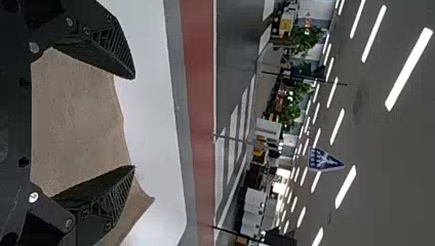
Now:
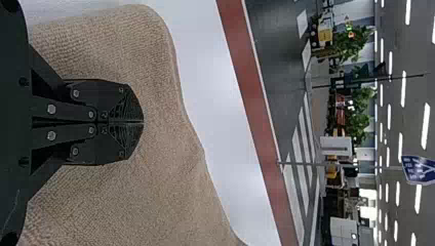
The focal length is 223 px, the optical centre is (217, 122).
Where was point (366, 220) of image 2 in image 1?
[276, 194]
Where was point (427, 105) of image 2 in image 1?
[343, 109]
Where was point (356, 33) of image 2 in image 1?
[312, 32]
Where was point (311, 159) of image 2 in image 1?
[244, 136]
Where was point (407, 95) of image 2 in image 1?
[333, 99]
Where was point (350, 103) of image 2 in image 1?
[290, 93]
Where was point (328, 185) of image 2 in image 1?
[253, 161]
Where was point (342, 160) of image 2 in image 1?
[269, 142]
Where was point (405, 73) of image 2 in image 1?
[337, 80]
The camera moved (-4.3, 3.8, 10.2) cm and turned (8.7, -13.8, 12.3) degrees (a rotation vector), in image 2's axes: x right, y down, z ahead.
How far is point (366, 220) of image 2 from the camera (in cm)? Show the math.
In image 1: (276, 194)
Lens distortion: small
Without the rotation = (276, 194) rotated by (-8.7, 13.8, -12.3) degrees = (366, 221)
Shift in y = 221 - 220 = 1 px, too small to triangulate
Depth by eye: about 970.4 cm
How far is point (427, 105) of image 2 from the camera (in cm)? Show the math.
In image 1: (343, 109)
Lens distortion: small
Without the rotation = (343, 109) rotated by (-8.7, 13.8, -12.3) degrees = (422, 106)
Shift in x = 422 - 427 = -5 px, too small to triangulate
Depth by eye: about 532.1 cm
